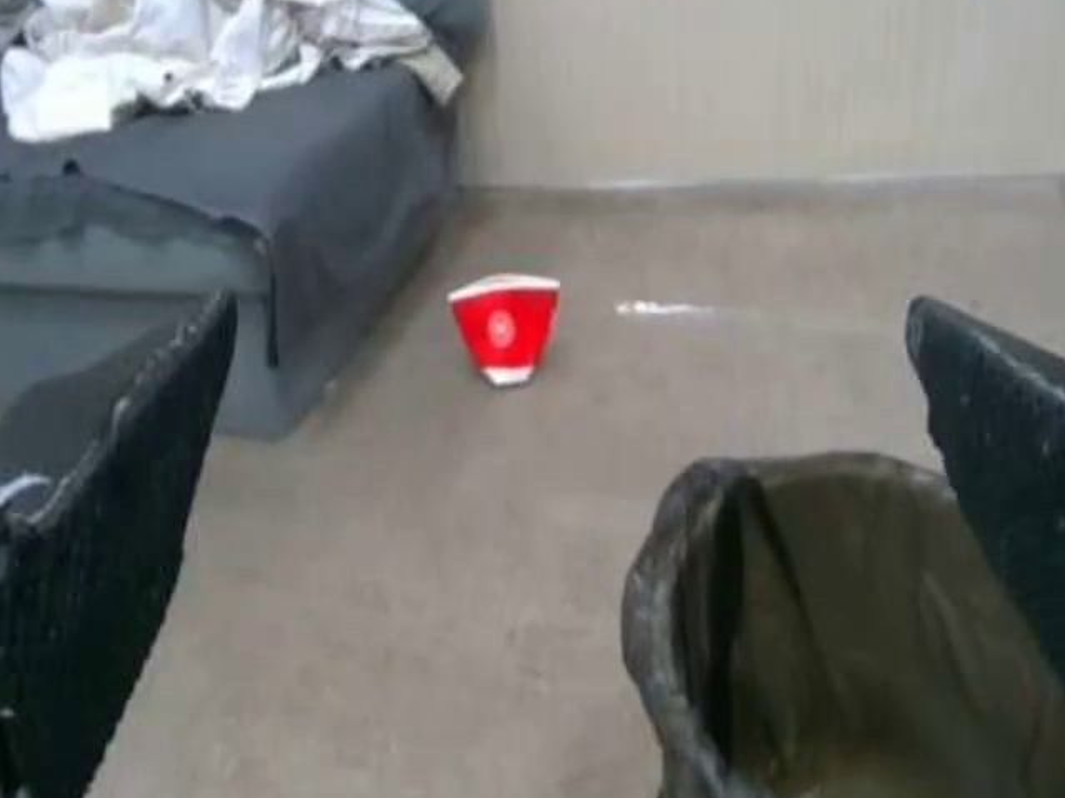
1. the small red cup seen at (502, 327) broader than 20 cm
No.
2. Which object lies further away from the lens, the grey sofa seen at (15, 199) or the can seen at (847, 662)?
The grey sofa.
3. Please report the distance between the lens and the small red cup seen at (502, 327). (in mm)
1112 mm.
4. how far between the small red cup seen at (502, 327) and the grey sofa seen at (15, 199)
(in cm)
64.5 cm.
